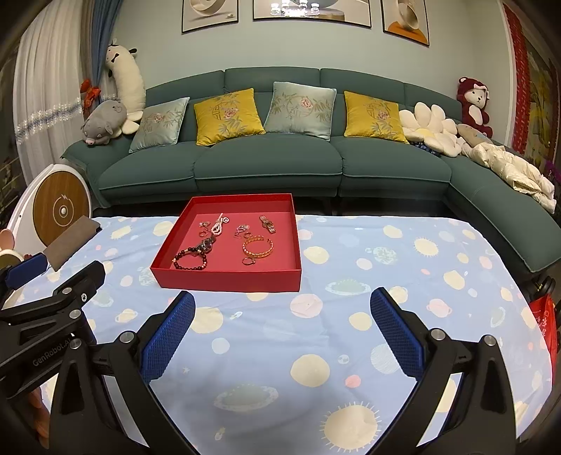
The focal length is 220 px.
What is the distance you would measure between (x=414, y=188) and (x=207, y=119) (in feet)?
4.126

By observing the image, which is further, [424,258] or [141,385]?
[424,258]

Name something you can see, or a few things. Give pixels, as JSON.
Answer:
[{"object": "bead bracelet", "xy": [189, 259]}]

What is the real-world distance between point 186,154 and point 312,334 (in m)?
1.073

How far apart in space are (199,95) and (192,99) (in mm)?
65

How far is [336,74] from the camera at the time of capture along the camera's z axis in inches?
49.15

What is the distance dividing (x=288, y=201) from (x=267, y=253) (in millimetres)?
156

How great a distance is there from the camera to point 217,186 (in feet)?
3.211

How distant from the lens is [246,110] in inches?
47.25

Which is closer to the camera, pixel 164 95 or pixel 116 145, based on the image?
pixel 116 145

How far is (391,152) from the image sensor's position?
3.211 ft

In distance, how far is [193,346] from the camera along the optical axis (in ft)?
0.792

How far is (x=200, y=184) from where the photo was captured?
38.69 inches

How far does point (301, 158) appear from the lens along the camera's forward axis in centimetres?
94.8

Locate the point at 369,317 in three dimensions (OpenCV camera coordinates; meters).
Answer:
(0.129, 0.132, 0.275)

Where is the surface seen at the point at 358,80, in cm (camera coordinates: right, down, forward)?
(57.5, -107.9, 124.8)

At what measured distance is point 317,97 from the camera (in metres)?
1.157

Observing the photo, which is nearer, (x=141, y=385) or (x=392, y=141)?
(x=141, y=385)
